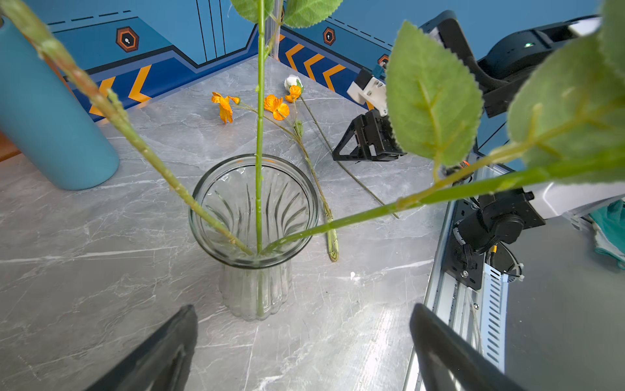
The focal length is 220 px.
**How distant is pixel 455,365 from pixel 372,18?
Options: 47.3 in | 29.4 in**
29.4 in

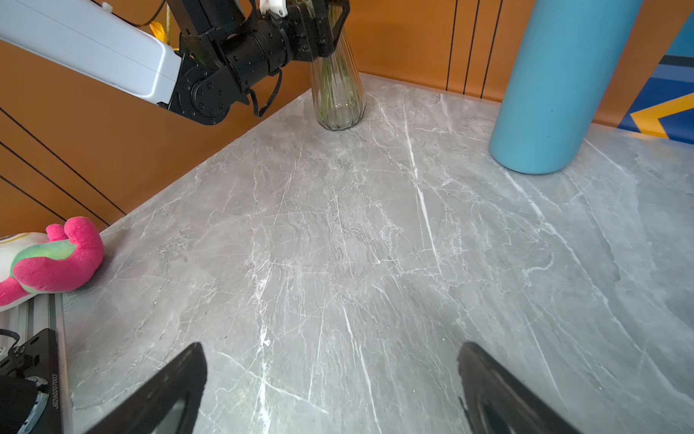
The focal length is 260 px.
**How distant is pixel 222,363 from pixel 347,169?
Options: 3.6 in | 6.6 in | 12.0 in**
12.0 in

